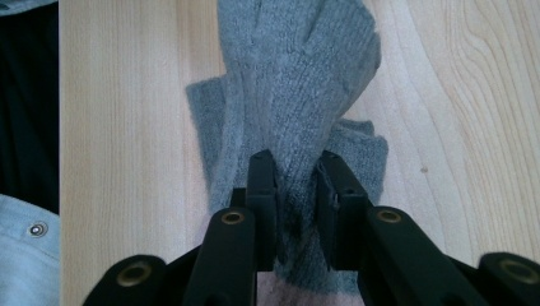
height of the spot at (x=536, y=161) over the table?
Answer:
approx. 0 millimeters
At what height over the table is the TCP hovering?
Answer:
approx. 63 millimeters
